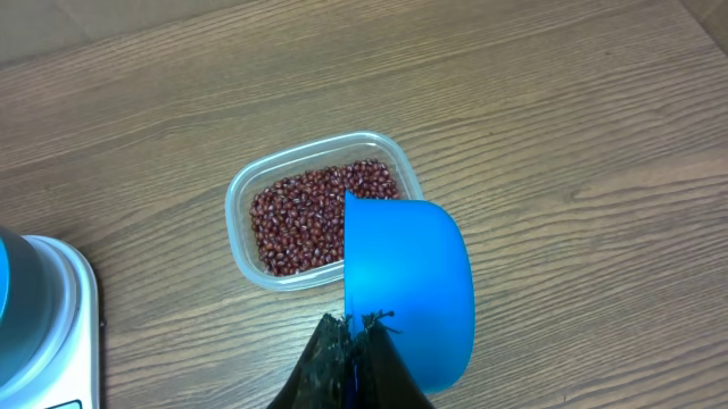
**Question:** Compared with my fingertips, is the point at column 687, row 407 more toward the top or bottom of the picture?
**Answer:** The point at column 687, row 407 is nearer the bottom of the picture than the fingertips.

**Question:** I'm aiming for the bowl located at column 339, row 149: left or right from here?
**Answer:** From what I can see, left.

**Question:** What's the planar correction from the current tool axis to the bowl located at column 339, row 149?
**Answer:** You'd move 2.1 cm left and 2.3 cm down.

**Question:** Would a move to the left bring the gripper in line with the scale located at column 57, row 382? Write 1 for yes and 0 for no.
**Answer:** 1

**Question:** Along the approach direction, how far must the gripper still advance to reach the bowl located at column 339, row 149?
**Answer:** 24.7 cm more.

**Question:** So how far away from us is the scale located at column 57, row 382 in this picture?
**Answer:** I'd estimate 30.7 cm.

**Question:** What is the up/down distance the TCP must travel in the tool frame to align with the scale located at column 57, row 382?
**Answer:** Move 19.4 cm down.

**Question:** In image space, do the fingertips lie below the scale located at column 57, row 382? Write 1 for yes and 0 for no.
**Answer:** 0.

